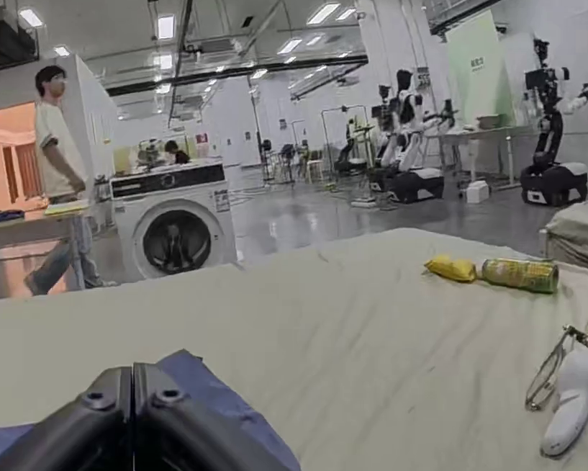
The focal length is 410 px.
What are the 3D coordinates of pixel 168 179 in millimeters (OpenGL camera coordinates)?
(-614, 276, -1949)

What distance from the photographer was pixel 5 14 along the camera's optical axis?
4075 mm

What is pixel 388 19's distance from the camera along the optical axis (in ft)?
22.153

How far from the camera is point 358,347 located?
624 mm

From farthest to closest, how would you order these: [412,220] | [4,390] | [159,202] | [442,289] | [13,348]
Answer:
[412,220], [159,202], [442,289], [13,348], [4,390]

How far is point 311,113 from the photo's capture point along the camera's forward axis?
8.599 metres

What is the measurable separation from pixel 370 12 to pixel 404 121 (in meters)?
3.116

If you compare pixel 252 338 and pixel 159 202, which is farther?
pixel 159 202

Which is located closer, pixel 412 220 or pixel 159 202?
pixel 159 202

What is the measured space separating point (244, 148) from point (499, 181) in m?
4.914

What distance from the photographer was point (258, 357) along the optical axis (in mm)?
616

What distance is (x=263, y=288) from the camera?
0.921m

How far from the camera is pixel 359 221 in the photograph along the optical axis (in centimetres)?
453.2

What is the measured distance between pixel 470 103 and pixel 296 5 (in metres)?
5.150

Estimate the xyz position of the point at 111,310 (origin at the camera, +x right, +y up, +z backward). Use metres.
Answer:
(-0.398, -0.177, -0.844)

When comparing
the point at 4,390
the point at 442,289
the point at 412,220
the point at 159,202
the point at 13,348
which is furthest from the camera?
the point at 412,220

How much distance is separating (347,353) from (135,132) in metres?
8.096

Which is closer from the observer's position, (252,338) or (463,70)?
(252,338)

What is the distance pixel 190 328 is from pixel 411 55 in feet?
24.278

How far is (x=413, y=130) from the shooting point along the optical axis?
4947 millimetres

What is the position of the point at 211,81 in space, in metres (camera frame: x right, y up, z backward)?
(-1.608, 3.240, -8.138)

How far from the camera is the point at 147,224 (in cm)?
195.0

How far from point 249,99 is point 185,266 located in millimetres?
6683
